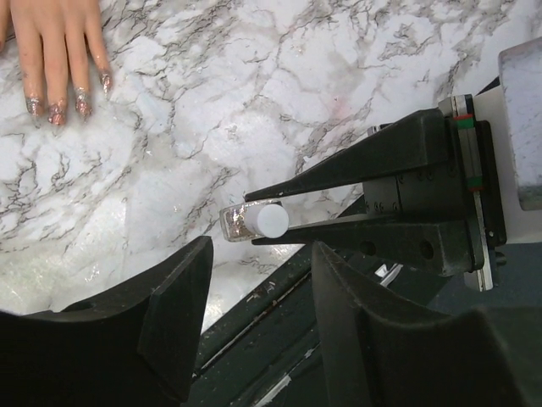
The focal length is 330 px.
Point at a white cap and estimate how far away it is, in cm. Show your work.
Pixel: (268, 220)
Edge pixels: (266, 205), (266, 236)
Size in the image = 236 - 205 = 31 px
Real size ≈ 1.4 cm
Distance from the camera = focal length * real size / size in the image = 330 * 1.4 / 31 = 14.9 cm
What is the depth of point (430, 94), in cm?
42.1
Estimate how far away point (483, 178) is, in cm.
12.9
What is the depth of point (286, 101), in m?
0.369
